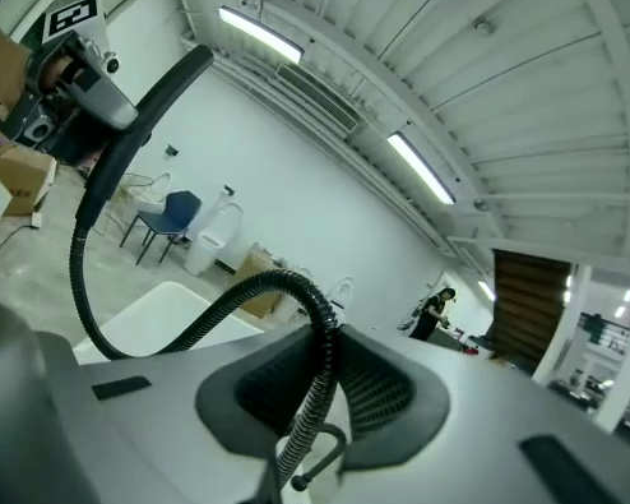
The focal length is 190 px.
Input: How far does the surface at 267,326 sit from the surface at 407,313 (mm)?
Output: Estimated: 3036 mm.
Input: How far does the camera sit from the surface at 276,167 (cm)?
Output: Estimated at 273.1 cm.
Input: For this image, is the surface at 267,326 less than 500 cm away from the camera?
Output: Yes.
